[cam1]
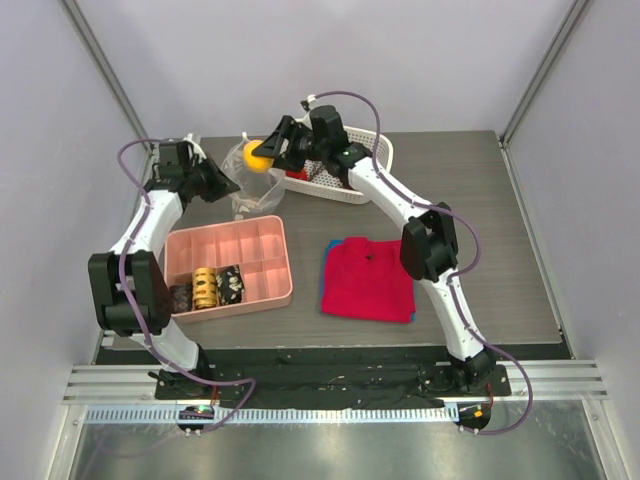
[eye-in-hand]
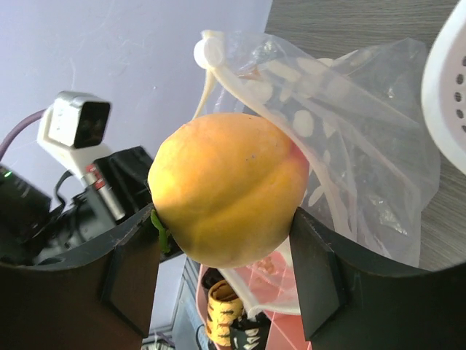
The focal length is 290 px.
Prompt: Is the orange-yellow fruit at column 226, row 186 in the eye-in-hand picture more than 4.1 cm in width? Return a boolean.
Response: true

